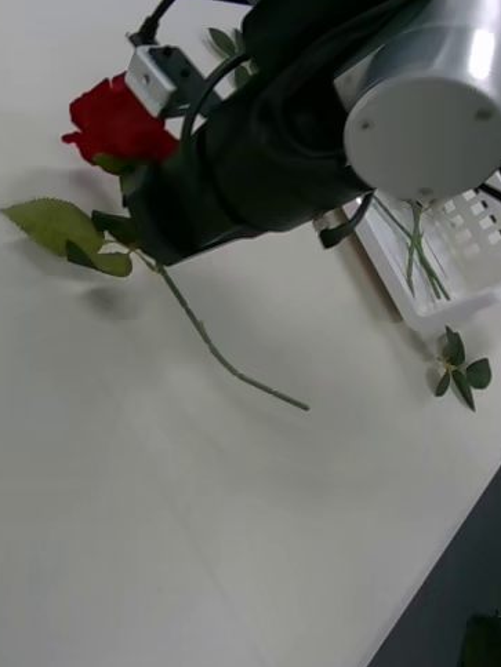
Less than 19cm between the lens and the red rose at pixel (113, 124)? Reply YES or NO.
NO
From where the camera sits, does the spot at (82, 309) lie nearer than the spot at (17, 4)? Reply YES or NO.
YES
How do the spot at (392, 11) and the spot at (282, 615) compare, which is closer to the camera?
the spot at (392, 11)
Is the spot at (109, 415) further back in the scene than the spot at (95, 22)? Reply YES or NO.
NO
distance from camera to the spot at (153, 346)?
44.8cm
